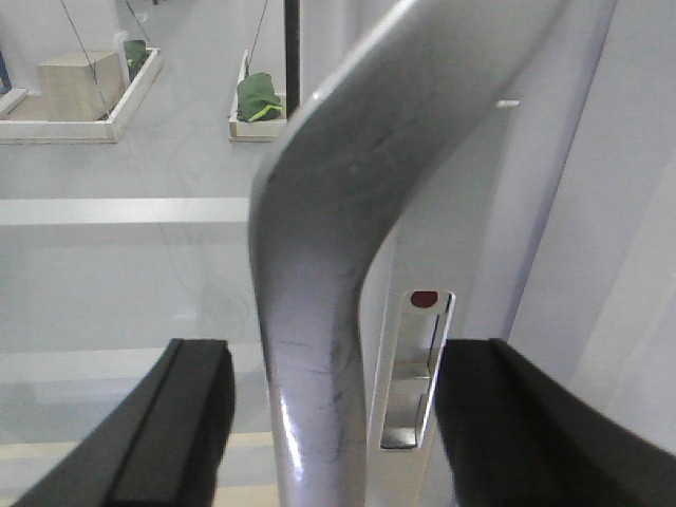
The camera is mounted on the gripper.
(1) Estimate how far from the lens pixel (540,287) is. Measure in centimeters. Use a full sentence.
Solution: The range from the camera to pixel (540,287) is 25.1 centimeters.
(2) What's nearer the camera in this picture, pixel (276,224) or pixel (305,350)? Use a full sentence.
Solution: The nearer to the camera, of pixel (276,224) and pixel (305,350), is pixel (276,224).
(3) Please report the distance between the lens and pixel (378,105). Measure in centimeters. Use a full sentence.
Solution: Pixel (378,105) appears at a camera distance of 7.7 centimeters.
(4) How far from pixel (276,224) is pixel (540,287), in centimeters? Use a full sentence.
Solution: The actual distance between pixel (540,287) and pixel (276,224) is close to 19.7 centimeters.
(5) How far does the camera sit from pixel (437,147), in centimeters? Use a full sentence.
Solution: From where the picture was taken, pixel (437,147) is about 8.3 centimeters away.
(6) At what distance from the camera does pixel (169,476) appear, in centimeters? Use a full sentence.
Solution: The camera sees pixel (169,476) at a depth of 7.4 centimeters.
